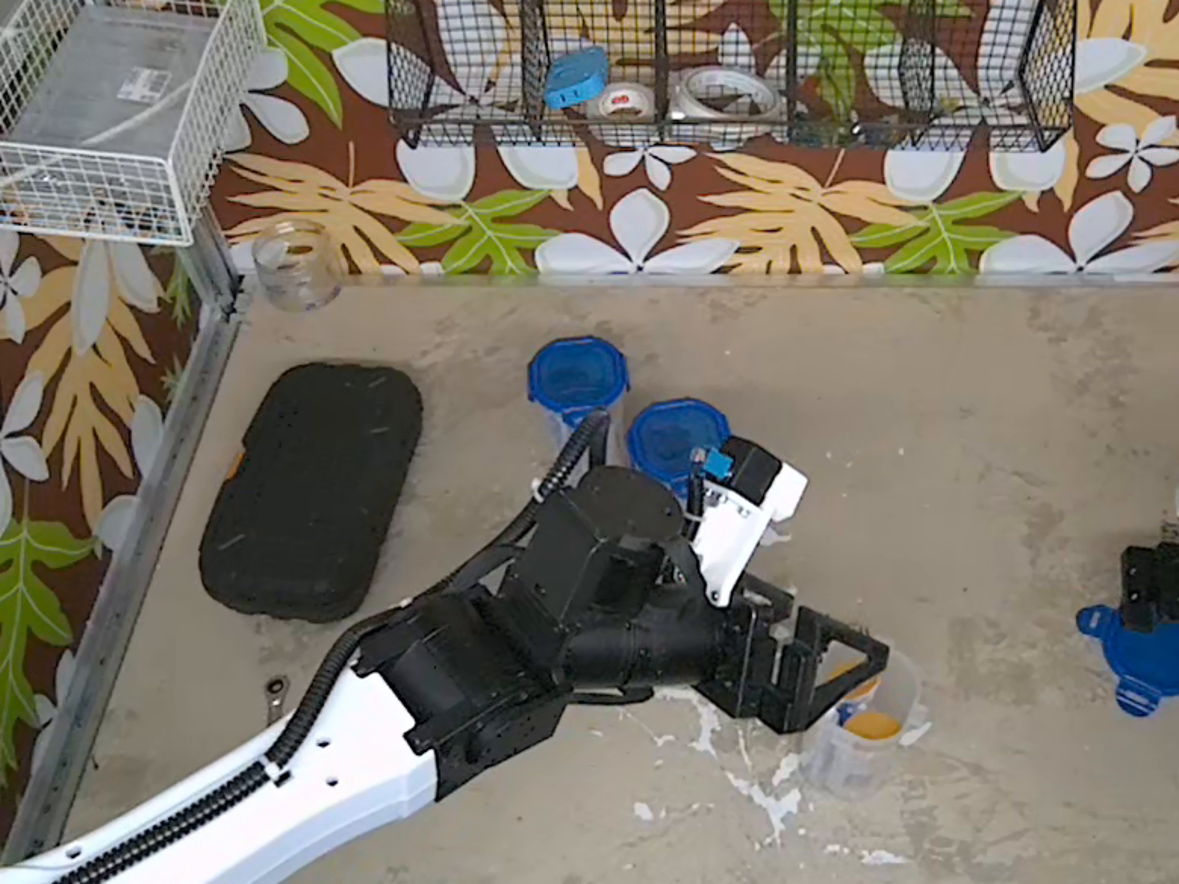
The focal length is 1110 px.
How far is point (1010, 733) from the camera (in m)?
0.91
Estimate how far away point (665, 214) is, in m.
1.21
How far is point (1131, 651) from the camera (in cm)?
95.6
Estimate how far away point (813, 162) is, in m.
1.15
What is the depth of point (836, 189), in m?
1.18
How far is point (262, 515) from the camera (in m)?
0.96
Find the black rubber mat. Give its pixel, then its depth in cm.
(298, 519), 96.4 cm
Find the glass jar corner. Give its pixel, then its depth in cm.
(301, 267), 124.3 cm
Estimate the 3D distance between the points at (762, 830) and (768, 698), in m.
0.31
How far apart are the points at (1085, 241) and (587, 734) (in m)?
0.76
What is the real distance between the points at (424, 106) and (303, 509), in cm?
37.1
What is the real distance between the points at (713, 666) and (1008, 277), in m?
0.80
